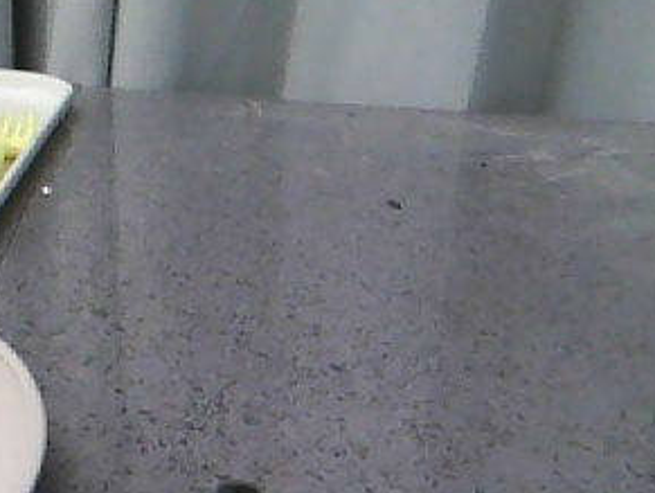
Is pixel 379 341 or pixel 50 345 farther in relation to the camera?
pixel 379 341

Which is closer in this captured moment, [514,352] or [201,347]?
[201,347]

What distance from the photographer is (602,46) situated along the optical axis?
0.741 meters

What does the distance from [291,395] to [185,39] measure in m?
0.403

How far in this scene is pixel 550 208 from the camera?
1.822 feet

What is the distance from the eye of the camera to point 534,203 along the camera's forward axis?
0.560 meters

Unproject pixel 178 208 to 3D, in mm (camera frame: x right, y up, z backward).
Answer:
(-67, 17, -495)

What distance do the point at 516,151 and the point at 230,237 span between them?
23.5 cm

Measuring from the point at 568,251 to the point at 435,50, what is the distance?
252mm

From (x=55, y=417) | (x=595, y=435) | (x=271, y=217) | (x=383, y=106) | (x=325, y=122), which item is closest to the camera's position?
(x=55, y=417)

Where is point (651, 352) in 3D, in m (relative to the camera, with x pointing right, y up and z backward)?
(0.114, -0.038, -0.411)

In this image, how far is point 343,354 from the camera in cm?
37.9

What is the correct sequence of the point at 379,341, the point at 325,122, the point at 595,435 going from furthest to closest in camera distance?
the point at 325,122 > the point at 379,341 > the point at 595,435

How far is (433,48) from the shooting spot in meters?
0.715

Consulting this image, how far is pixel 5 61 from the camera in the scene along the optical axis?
2.261ft

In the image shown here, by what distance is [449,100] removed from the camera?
2.382ft

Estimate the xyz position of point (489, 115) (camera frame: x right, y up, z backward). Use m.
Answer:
(0.101, 0.082, -0.718)

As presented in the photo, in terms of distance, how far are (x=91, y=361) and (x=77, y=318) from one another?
0.032 m

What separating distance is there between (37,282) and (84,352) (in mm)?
58

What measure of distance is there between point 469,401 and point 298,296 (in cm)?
8.8

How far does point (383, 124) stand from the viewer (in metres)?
0.668

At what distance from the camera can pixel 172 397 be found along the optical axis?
336 millimetres

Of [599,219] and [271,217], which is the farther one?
[599,219]
